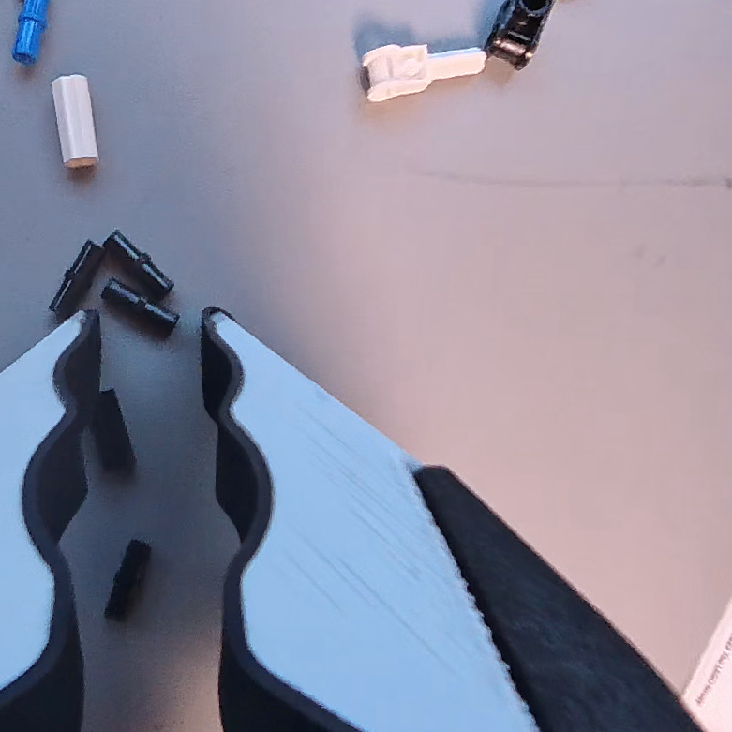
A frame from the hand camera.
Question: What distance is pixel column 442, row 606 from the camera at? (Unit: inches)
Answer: 3.2

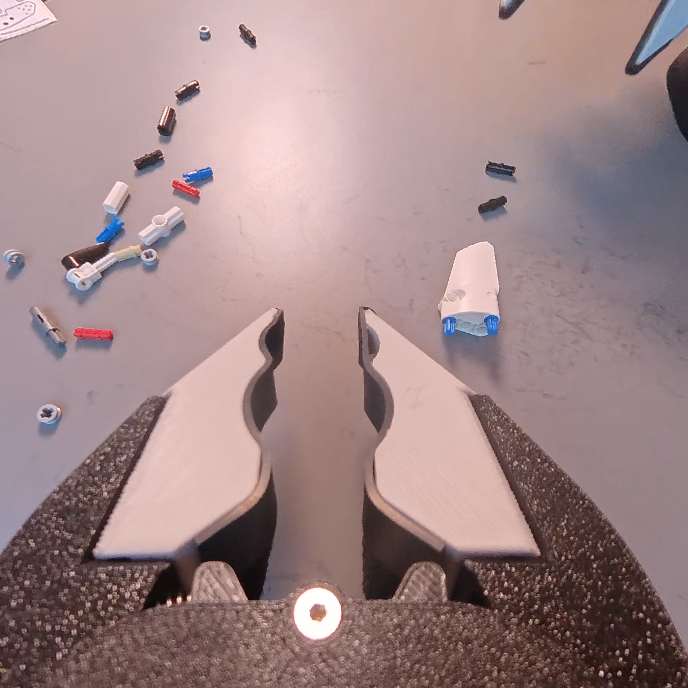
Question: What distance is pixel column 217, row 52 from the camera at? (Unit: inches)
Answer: 10.7

